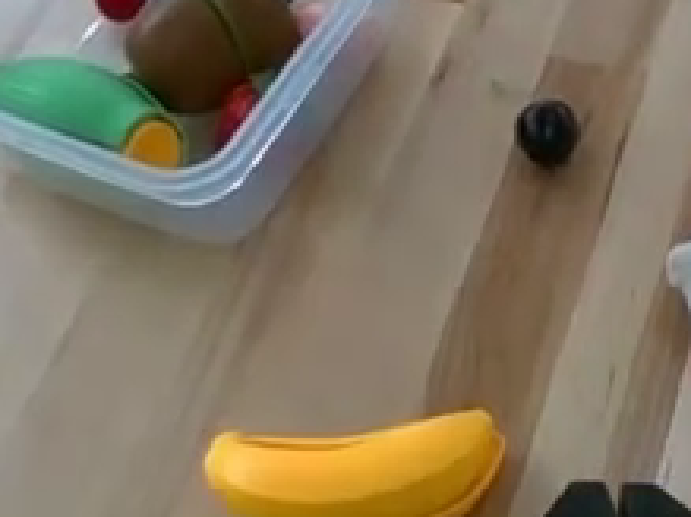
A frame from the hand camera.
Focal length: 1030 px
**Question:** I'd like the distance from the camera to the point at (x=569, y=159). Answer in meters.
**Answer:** 0.406m.

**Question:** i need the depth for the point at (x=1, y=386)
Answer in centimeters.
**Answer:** 39.2cm.

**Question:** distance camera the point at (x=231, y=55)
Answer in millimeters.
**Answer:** 405mm.

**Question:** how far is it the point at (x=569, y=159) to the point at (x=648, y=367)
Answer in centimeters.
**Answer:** 9.7cm.

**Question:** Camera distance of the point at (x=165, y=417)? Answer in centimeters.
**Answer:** 37.4cm.

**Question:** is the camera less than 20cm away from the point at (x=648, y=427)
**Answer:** No.

